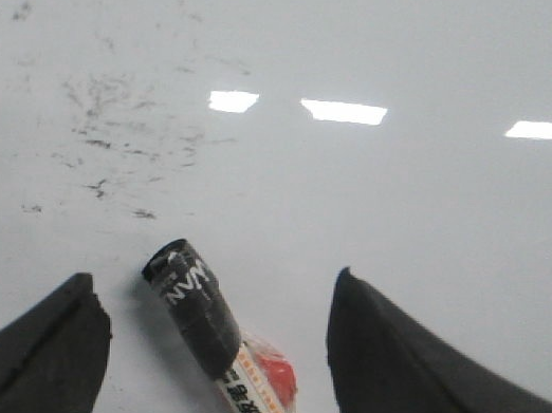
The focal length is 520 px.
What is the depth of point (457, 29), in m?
0.195
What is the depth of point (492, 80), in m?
0.200
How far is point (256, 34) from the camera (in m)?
0.188
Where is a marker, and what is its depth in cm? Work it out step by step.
Position in the image: (176, 271)
Edge pixels: (210, 377), (250, 352)
Span in pixels = sqrt((250 - 210)^2 + (377 - 352)^2) = 47 px
Actual span: about 1.7 cm
Depth = focal length * actual span / span in pixels = 520 * 1.7 / 47 = 18.8 cm
